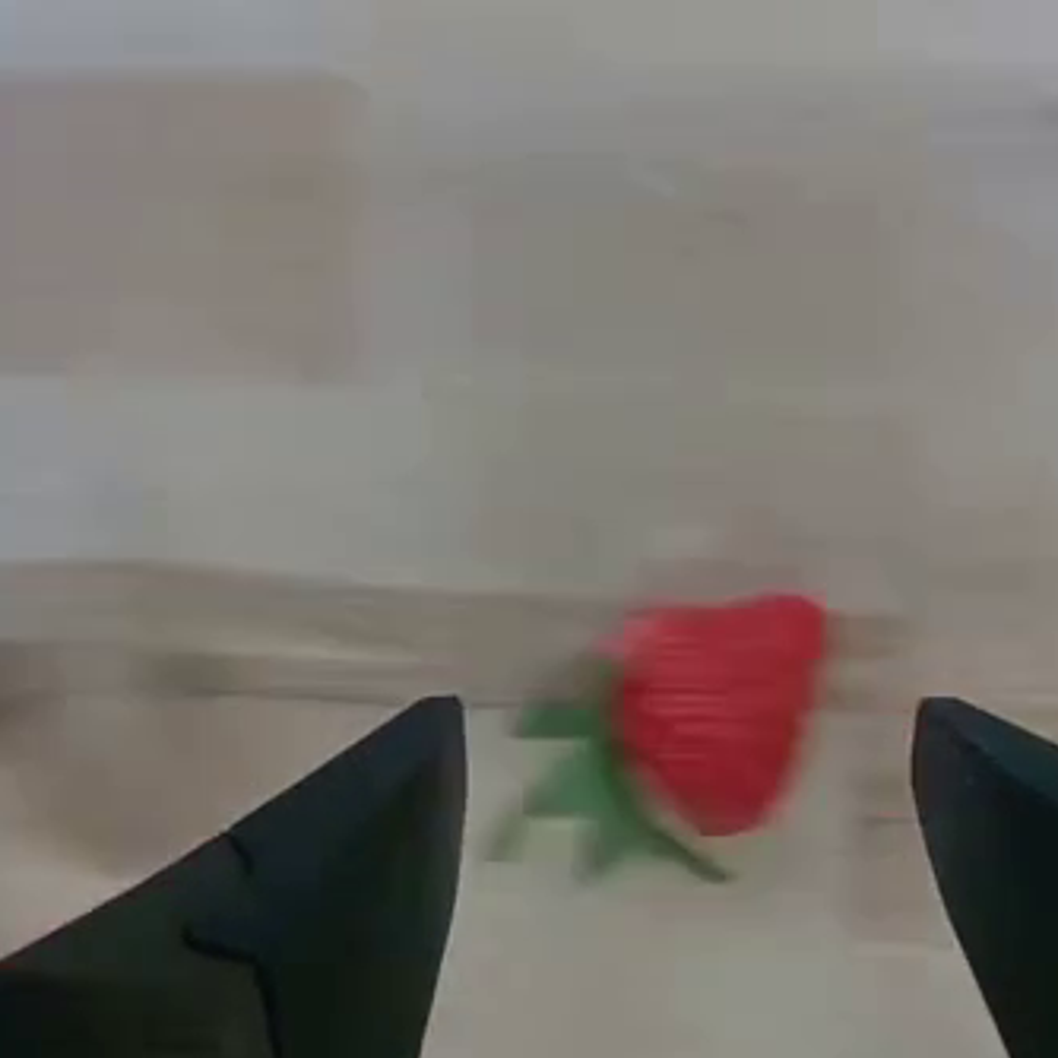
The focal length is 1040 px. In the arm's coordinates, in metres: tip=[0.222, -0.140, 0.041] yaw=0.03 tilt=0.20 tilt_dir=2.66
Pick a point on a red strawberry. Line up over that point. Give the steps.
Red strawberry: at (720, 663)
Spot straight below the gripper: (737, 651)
Offset right in the image ≈ -0.002 m
Offset up in the image ≈ -0.002 m
Image right, in the arm's axes = (cos(yaw), sin(yaw)) = (cos(0.03), sin(0.03)) = (1.000, 0.030)
Image up, in the arm's axes = (-sin(yaw), cos(yaw)) = (-0.030, 1.000)
Move = offset right × image right + offset up × image up = -0.002 × (1.000, 0.030) + (-0.002) × (-0.030, 1.000) = (-0.002, -0.002) m
New position = tip + move = (0.222, -0.140) + (-0.002, -0.002) = (0.220, -0.142) m
Length of the move = √((-0.002)² + (-0.002)²) = 0.003 m
Lined up before the move (within 0.02 m)? 0.003 < 0.02, so yes
